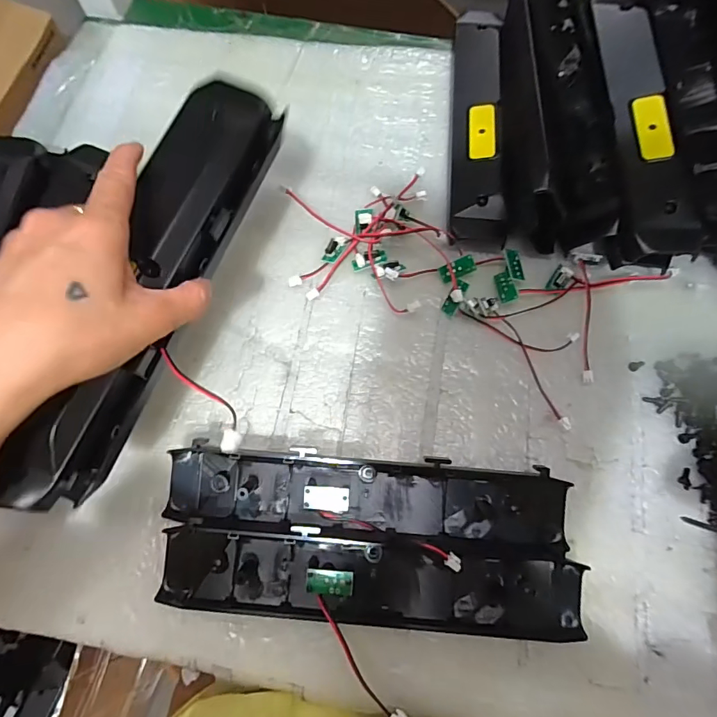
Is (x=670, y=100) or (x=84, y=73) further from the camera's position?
(x=84, y=73)

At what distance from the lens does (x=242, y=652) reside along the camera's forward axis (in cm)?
29.0

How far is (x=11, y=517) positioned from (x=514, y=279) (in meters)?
0.416

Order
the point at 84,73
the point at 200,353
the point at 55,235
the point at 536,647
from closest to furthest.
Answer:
the point at 55,235, the point at 536,647, the point at 200,353, the point at 84,73

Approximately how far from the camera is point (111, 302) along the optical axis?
212 mm

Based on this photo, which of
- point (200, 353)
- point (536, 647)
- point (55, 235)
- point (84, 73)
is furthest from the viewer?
point (84, 73)

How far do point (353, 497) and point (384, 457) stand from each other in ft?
0.119

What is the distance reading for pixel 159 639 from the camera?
29.2 cm

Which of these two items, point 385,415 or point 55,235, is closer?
point 55,235

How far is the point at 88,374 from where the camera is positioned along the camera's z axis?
209mm

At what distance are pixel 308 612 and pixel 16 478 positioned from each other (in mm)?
190

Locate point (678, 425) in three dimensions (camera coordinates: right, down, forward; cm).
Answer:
(24.1, 5.0, 33.4)

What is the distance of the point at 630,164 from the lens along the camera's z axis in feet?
1.098

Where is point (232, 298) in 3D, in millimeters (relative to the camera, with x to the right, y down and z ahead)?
(-104, -49, 365)

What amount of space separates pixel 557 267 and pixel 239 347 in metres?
0.272

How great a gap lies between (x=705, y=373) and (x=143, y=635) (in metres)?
0.445

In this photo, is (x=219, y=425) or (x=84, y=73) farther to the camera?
(x=84, y=73)

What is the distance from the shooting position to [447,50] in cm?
45.3

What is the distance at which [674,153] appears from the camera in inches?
12.93

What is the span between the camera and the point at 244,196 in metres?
0.282

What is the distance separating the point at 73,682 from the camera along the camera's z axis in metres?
0.588

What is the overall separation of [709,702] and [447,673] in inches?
6.52

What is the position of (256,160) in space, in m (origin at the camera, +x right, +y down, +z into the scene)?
(-0.065, -0.126, 0.281)
